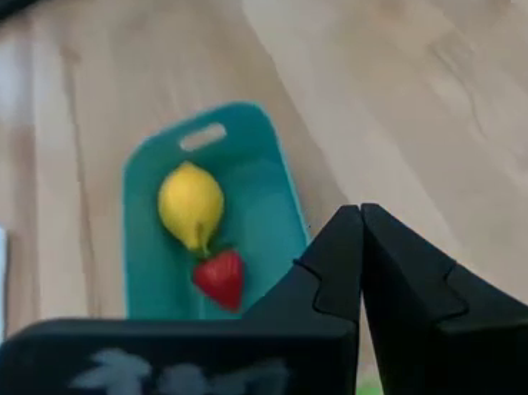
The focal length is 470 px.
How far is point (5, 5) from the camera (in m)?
0.560
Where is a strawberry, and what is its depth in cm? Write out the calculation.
Pixel: (221, 278)
Edges: (218, 252), (218, 306)
Apparent size = 306 − 252 = 54 px
Physical size ≈ 3.2 cm
Distance = focal length × physical size ÷ apparent size = 470 × 3.2 ÷ 54 = 27.9 cm
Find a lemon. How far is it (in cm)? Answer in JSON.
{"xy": [192, 206], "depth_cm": 29.3}
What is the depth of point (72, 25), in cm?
52.1
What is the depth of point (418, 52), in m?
0.355
